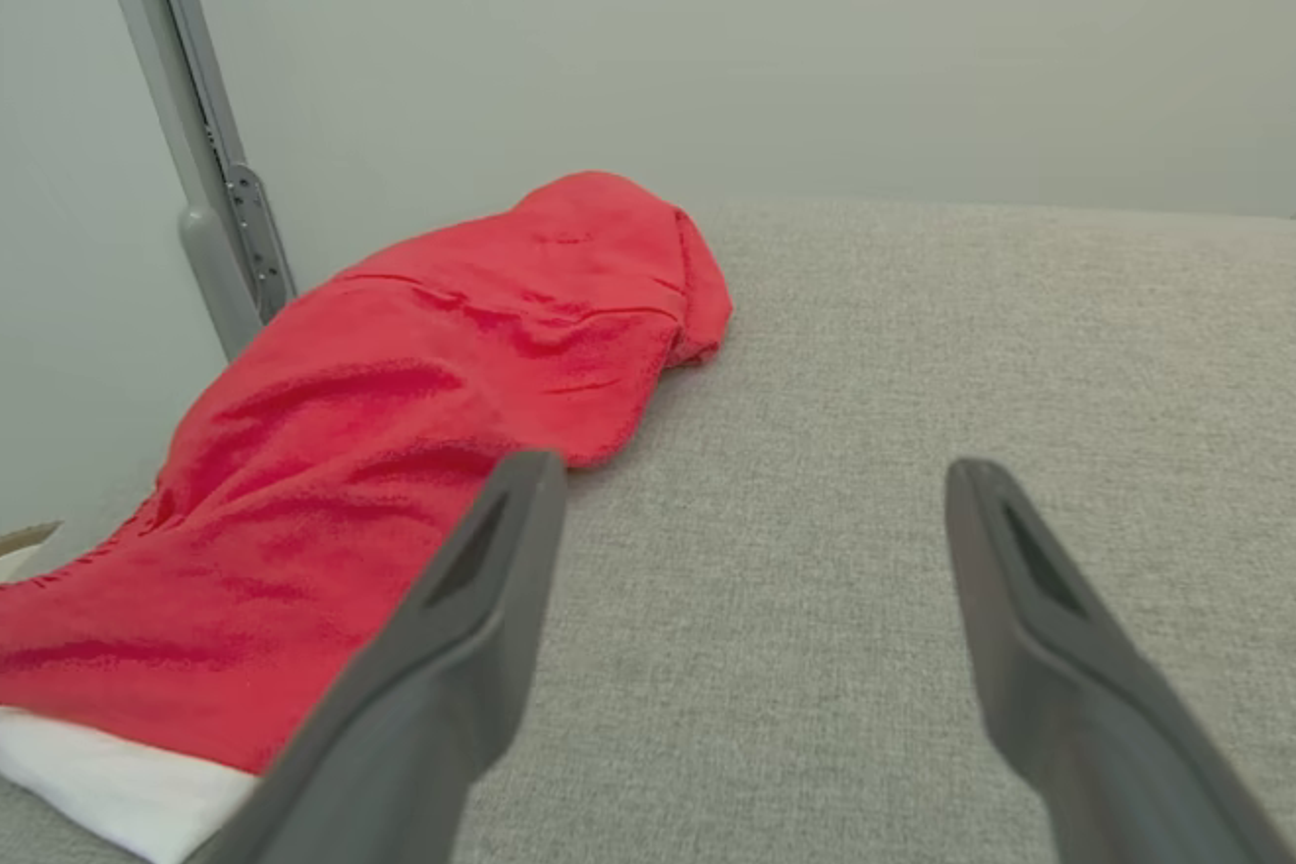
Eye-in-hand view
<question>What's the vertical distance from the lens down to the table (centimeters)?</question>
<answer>20</answer>
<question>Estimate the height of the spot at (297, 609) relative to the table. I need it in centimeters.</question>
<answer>2</answer>
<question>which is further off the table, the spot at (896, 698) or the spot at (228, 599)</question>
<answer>spot at (228, 599)</answer>
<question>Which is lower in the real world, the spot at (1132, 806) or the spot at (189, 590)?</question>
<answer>spot at (189, 590)</answer>
